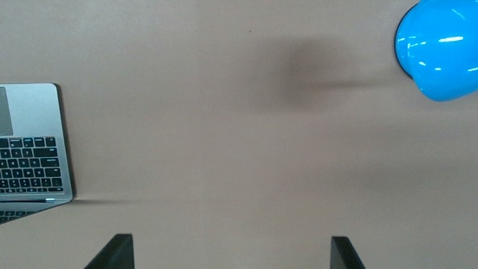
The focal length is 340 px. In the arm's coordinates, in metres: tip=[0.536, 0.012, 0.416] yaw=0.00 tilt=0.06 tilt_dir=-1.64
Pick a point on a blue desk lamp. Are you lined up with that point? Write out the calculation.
Blue desk lamp: at (458, 39)
Going straight down, the gripper lands at: (249, 112)
Gap right in the picture: about 0.193 m
Gap up in the picture: about 0.105 m
Picture right, in the arm's axes = (cos(yaw), sin(yaw)) = (cos(0.00), sin(0.00)) = (1.000, 0.000)
Picture up, in the arm's axes = (-sin(yaw), cos(yaw)) = (0.000, 1.000)
Move = gap right * picture right + gap up * picture up = 0.193 * (1.000, 0.000) + 0.105 * (0.000, 1.000) = (0.193, 0.105) m
New position = tip + move = (0.536, 0.012) + (0.193, 0.105) = (0.729, 0.117) m
Length of the move = sqrt(0.193^2 + 0.105^2) = 0.220 m
Lined up (within 0.02 m)? 0.220 >= 0.02, so no
